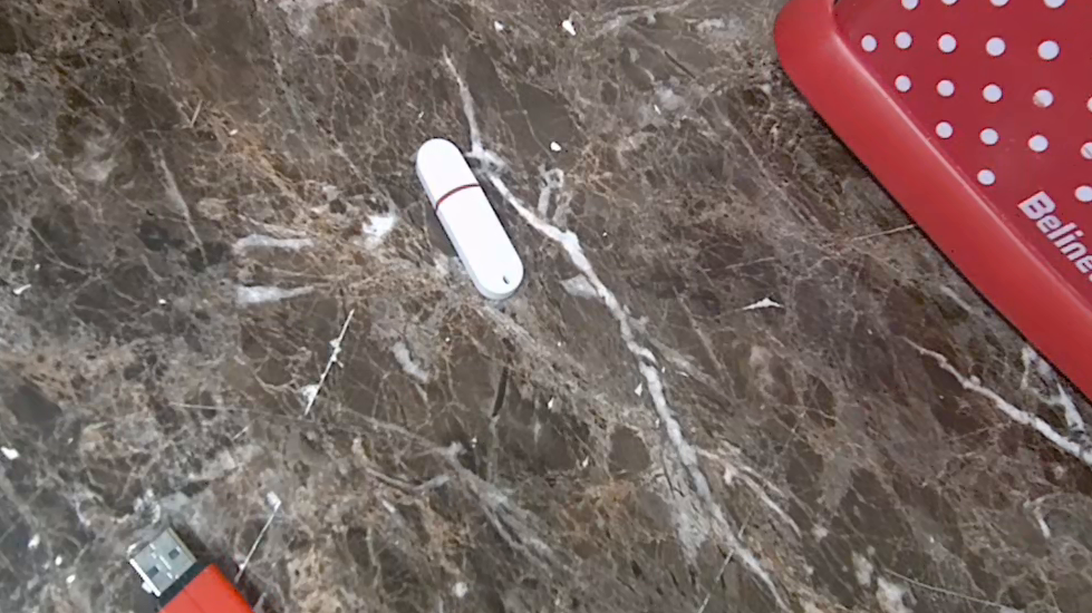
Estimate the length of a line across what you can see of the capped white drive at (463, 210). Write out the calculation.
Real size ≈ 6.2 cm
Endpoints: (427, 142), (510, 297)
Size in pixels = √((510 - 427)² + (297 - 142)²) = 176 px
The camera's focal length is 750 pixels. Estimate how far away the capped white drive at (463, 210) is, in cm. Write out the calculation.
Depth = focal length × real size / size in pixels = 750 × 6.2 / 176 = 26.4 cm
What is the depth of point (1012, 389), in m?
0.326
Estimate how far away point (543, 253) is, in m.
0.279
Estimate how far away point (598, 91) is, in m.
0.313
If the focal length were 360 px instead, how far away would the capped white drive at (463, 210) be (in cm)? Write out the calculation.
Depth = focal length × real size / size in pixels = 360 × 6.2 / 176 = 12.7 cm
